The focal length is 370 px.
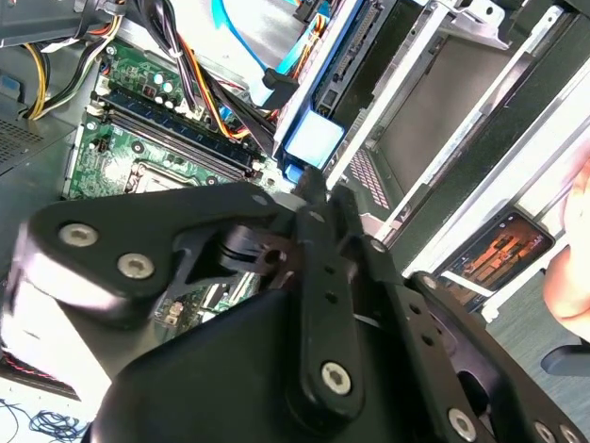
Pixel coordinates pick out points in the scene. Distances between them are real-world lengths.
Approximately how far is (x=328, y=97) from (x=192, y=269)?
133 mm

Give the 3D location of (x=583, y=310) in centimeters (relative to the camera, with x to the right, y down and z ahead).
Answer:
(41.8, 12.9, 53.2)

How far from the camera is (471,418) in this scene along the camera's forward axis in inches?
2.69

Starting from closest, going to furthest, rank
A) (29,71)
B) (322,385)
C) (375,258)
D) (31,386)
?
1. (322,385)
2. (375,258)
3. (31,386)
4. (29,71)

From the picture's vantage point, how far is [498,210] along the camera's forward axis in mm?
403

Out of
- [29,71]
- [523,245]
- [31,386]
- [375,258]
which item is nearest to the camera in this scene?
[375,258]

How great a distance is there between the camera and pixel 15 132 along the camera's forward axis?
1.000ft

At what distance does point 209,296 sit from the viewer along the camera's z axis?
0.357 meters

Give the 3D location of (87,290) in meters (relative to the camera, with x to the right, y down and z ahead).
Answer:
(-0.036, 0.012, 0.064)

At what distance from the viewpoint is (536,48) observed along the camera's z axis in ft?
0.546

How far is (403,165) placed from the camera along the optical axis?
281mm

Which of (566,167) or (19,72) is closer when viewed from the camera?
(19,72)

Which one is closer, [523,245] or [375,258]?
[375,258]

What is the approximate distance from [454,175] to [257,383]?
165 mm

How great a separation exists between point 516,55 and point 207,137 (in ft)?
0.795

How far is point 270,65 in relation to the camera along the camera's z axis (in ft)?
1.074

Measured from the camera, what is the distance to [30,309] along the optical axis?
70 millimetres

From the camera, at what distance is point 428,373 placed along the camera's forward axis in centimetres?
7.4

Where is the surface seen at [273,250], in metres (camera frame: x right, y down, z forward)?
(-0.006, 0.009, 0.112)

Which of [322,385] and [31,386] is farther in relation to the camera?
[31,386]

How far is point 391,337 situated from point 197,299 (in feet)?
1.250

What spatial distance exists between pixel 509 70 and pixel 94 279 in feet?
0.628

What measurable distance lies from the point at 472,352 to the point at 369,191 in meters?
0.166
